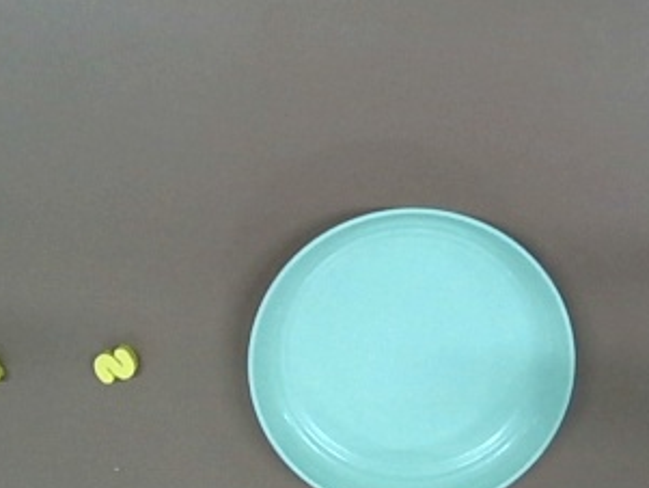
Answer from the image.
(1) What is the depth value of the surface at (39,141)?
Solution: Roughly 20.3 inches
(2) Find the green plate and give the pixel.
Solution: (410,361)
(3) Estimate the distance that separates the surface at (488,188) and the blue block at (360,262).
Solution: Can't see any blue block
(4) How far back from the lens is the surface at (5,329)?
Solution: Roughly 21.5 inches
